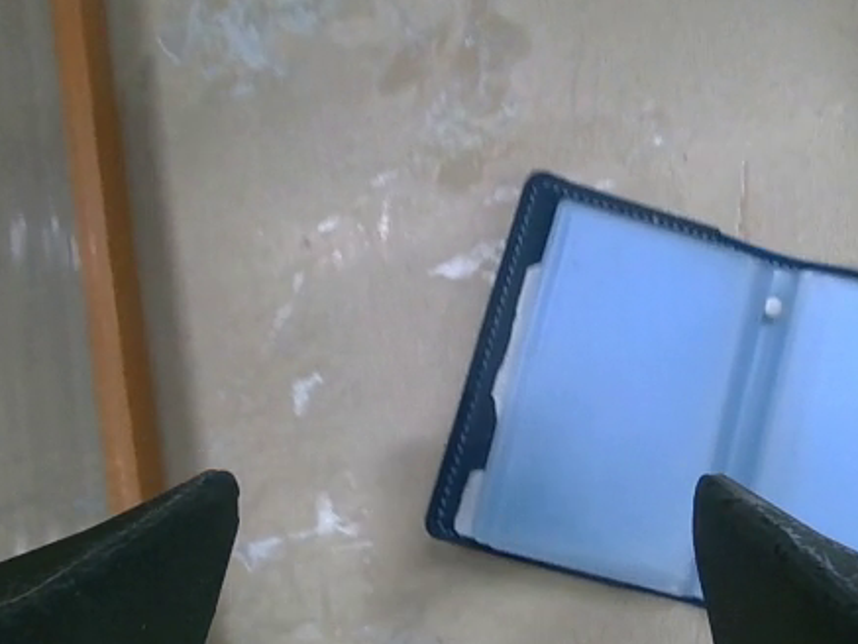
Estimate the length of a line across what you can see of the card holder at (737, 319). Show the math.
Actual size ≈ 10.0 cm
Edge pixels: (617, 581), (721, 233)
Apparent size = √((721 - 617)² + (581 - 233)²) = 363 px
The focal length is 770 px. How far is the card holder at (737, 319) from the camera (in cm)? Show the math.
Distance = focal length · actual size / apparent size = 770 · 10.0 / 363 = 21.2 cm
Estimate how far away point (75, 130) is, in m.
0.212
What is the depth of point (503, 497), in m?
0.202
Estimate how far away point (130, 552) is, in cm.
10.4
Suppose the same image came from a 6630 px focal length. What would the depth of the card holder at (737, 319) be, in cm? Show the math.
Distance = focal length · actual size / apparent size = 6630 · 10.0 / 363 = 182.6 cm
